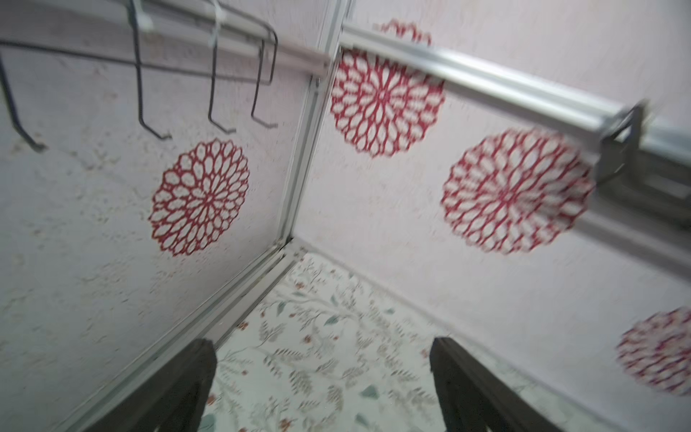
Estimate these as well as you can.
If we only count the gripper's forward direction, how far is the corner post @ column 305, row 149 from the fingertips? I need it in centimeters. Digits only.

44.1

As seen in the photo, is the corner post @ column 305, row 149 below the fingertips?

no

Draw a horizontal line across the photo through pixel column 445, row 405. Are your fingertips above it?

yes

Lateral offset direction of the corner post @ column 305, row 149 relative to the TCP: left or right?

left

